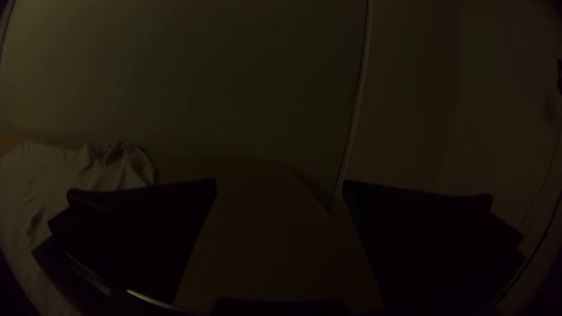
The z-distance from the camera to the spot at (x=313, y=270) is 0.214 m.
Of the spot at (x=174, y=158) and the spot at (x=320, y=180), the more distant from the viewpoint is the spot at (x=320, y=180).
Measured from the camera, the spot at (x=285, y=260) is 0.226 m away.
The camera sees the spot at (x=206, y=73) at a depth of 0.518 m.
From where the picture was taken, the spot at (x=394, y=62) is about 0.542 m away.
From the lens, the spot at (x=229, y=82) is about 0.547 m away.
